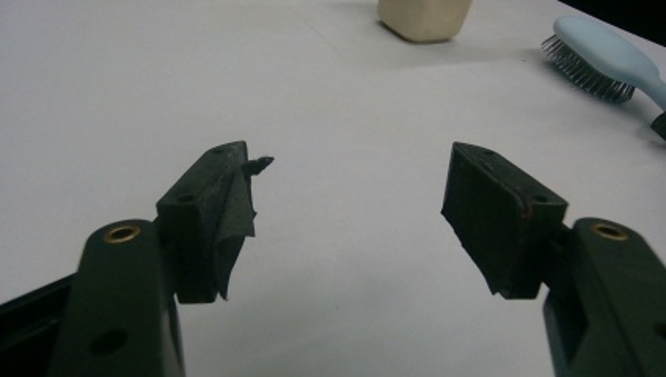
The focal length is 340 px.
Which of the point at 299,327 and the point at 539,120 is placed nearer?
the point at 299,327

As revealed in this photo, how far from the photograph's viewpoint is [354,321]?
14.2 centimetres

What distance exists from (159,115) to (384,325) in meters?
0.19

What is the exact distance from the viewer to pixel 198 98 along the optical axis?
0.24 meters

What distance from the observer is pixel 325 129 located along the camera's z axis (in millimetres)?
236

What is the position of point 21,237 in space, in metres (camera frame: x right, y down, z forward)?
(-0.134, 0.021, 0.145)

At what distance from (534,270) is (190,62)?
28.0 centimetres

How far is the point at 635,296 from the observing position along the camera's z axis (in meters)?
0.06

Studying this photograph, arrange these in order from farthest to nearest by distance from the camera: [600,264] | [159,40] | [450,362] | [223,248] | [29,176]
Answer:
1. [159,40]
2. [29,176]
3. [450,362]
4. [223,248]
5. [600,264]

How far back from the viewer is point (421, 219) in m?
0.19

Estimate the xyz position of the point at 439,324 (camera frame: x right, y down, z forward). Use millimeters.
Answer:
(46, 59, 147)

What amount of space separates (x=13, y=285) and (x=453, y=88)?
0.32 metres

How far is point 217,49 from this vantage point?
0.30 meters

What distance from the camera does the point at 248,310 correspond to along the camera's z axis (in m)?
0.14

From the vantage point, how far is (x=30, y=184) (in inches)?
6.51

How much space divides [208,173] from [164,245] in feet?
0.07

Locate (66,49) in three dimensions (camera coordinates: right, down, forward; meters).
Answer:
(-0.204, -0.107, 0.259)

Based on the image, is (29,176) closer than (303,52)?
Yes

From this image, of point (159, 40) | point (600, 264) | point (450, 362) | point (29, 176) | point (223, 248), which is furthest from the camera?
point (159, 40)

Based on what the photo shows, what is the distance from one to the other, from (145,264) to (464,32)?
0.47 m

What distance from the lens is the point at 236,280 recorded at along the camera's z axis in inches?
5.79

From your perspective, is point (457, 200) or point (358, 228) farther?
point (358, 228)

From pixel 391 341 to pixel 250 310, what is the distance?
0.194 ft
